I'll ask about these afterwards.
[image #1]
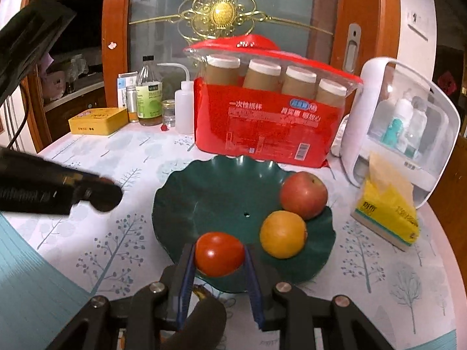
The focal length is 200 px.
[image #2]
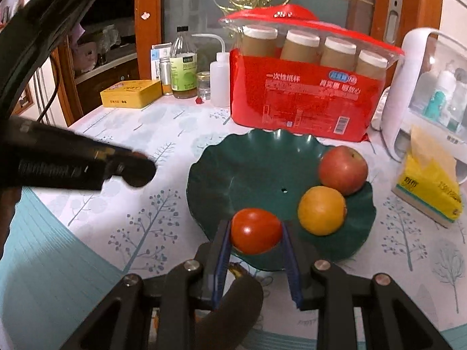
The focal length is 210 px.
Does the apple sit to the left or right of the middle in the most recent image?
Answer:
right
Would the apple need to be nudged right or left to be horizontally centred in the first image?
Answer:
left
